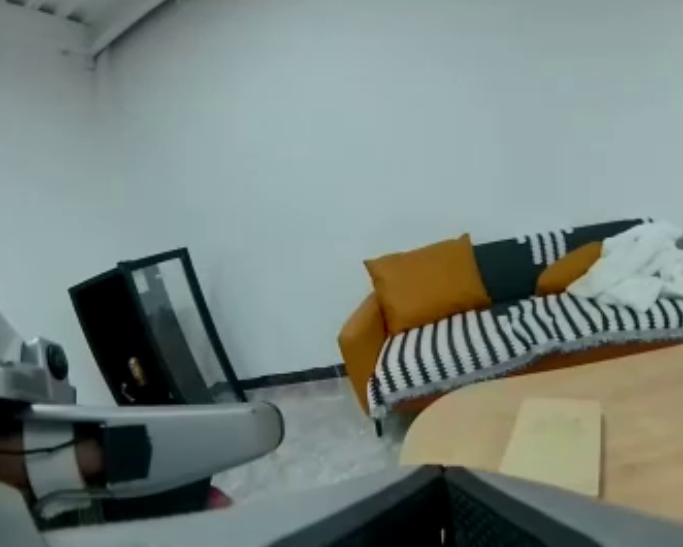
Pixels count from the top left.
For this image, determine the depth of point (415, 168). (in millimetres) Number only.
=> 1523
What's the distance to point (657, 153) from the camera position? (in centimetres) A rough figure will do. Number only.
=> 104
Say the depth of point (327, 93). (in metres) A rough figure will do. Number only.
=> 1.60
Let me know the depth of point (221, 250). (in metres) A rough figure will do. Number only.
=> 2.00
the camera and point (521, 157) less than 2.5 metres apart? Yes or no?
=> yes
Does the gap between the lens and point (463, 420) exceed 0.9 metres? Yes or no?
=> no
